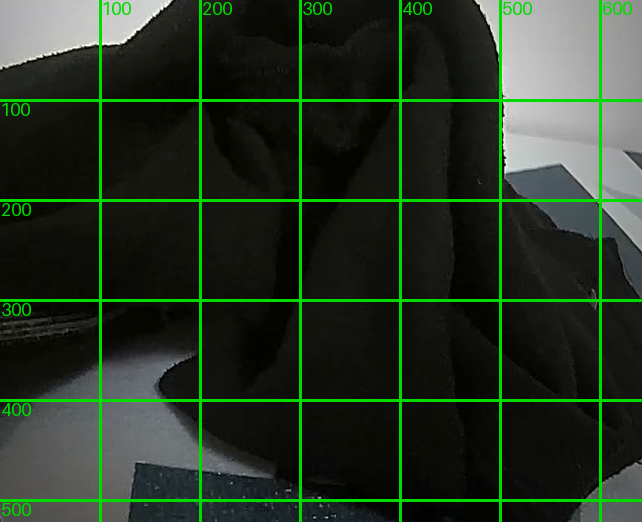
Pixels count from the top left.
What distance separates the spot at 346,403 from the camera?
15.1 centimetres
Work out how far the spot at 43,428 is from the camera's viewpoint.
17.1 centimetres
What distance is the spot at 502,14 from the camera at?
38.4 centimetres
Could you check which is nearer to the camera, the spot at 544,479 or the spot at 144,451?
the spot at 544,479
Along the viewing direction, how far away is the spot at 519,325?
14.3 centimetres
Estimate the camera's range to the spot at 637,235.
31.7 centimetres
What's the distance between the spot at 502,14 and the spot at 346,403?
31.3 centimetres
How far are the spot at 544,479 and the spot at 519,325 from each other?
3.4 centimetres
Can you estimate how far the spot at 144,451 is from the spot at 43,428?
3.0 centimetres
